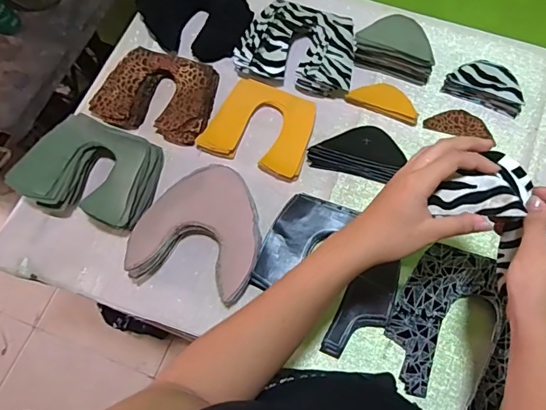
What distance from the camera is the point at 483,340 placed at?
529 mm

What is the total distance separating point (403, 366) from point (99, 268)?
43.9 centimetres

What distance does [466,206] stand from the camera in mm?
357

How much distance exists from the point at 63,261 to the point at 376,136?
0.480 metres

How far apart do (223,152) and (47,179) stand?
0.773 feet

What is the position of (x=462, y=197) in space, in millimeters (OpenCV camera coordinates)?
(163, -6, 359)

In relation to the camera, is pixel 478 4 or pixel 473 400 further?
pixel 478 4

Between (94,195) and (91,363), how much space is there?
96.1 cm

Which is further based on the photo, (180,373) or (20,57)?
(20,57)

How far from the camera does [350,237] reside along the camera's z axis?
0.365 m

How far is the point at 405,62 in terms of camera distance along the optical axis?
63.9 centimetres

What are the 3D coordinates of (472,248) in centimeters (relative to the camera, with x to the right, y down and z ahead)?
(27.6, 5.9, 57.5)

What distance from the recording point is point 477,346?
0.533 m

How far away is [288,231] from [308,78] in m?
0.231

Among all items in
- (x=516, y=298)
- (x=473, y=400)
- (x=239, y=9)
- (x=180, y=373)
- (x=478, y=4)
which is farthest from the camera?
(x=239, y=9)

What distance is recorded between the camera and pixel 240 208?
605mm

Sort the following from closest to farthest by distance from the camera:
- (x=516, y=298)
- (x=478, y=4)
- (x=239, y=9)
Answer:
(x=516, y=298) → (x=478, y=4) → (x=239, y=9)

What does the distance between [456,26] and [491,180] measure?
18.33 inches

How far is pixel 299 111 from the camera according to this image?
677 mm

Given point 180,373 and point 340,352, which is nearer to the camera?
point 180,373

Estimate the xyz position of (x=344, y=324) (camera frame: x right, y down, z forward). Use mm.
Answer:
(95, 153, 563)

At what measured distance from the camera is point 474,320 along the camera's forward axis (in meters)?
0.540

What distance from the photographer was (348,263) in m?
0.359
